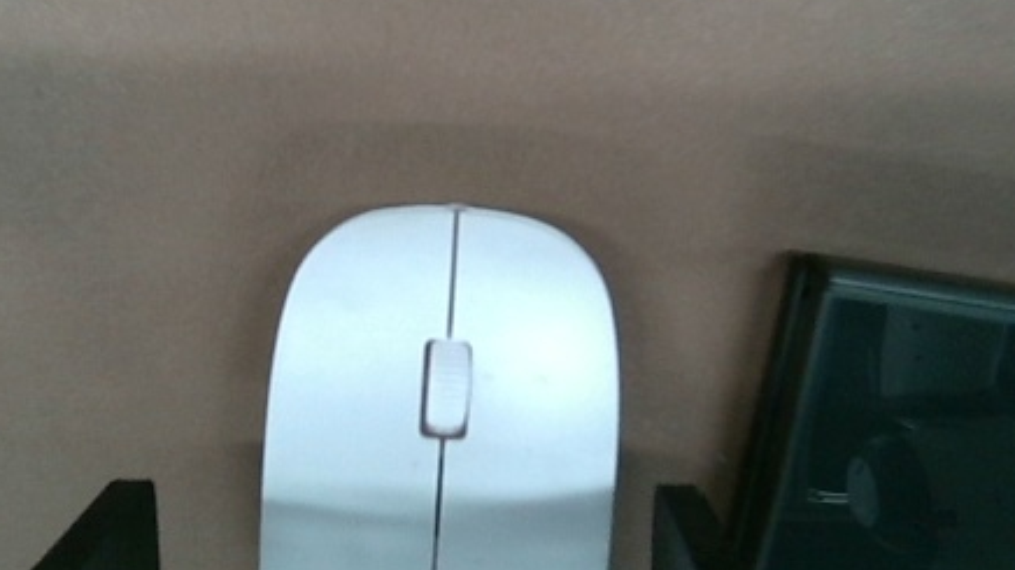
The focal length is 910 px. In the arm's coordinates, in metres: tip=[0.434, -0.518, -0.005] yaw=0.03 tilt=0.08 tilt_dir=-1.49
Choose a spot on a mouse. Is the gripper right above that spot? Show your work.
Mouse: pixel (438, 480)
Where the gripper would land: (404, 539)
Offset right in the image ~ 0.008 m
Offset up in the image ~ 0.021 m
Image right, in the arm's axes = (cos(yaw), sin(yaw)) = (cos(0.03), sin(0.03)) = (1.000, 0.030)
Image up, in the arm's axes = (-sin(yaw), cos(yaw)) = (-0.030, 1.000)
Move = offset right * image right + offset up * image up = 0.008 * (1.000, 0.030) + 0.021 * (-0.030, 1.000) = (0.007, 0.021) m
Goal = tip + move = (0.434, -0.518) + (0.007, 0.021) = (0.441, -0.497) m
Length of the move = sqrt(0.007**2 + 0.021**2) = 0.022 m
Lined up (within 0.02 m)? 0.022 >= 0.02, so no
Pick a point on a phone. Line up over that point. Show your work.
Phone: pixel (964, 466)
Where the gripper would land: (404, 539)
Offset right in the image ~ 0.096 m
Offset up in the image ~ 0.016 m
Image right, in the arm's axes = (cos(yaw), sin(yaw)) = (cos(0.03), sin(0.03)) = (1.000, 0.030)
Image up, in the arm's axes = (-sin(yaw), cos(yaw)) = (-0.030, 1.000)
Move = offset right * image right + offset up * image up = 0.096 * (1.000, 0.030) + 0.016 * (-0.030, 1.000) = (0.096, 0.019) m
Goal = tip + move = (0.434, -0.518) + (0.096, 0.019) = (0.530, -0.499) m
Length of the move = sqrt(0.096**2 + 0.019**2) = 0.098 m
Lined up already (within 0.02 m)? 0.098 >= 0.02, so no
